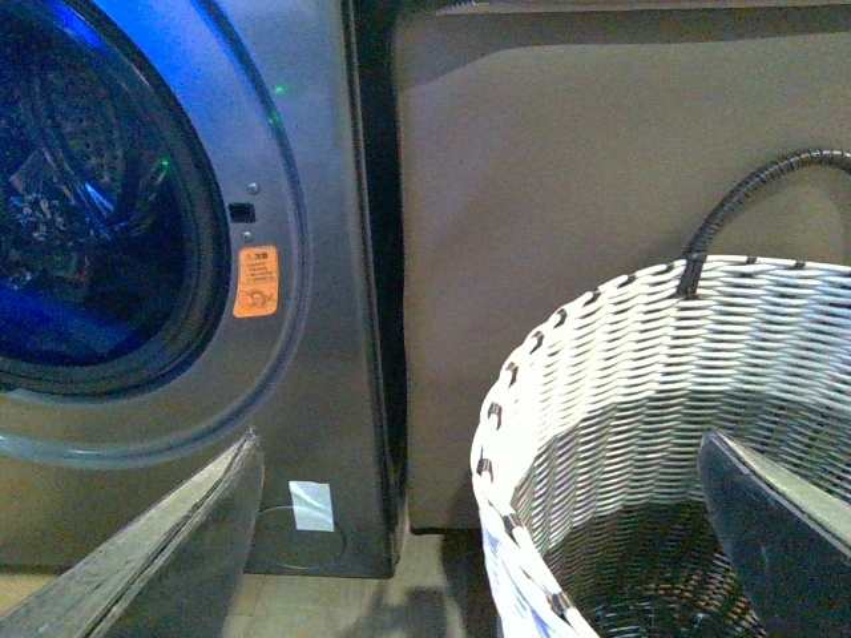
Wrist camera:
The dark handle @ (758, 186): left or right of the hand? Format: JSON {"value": "right"}
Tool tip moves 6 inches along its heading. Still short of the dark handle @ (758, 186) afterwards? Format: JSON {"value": true}
